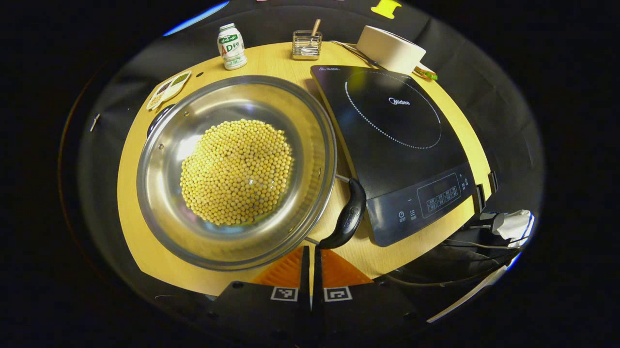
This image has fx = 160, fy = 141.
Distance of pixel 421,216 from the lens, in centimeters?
Roughly 16.2 cm

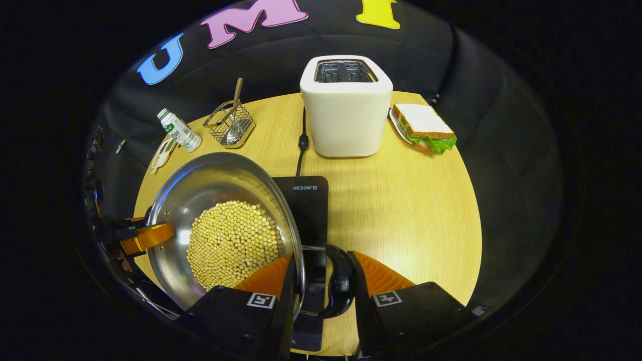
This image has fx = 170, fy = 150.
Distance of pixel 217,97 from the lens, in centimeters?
Roughly 50.9 cm

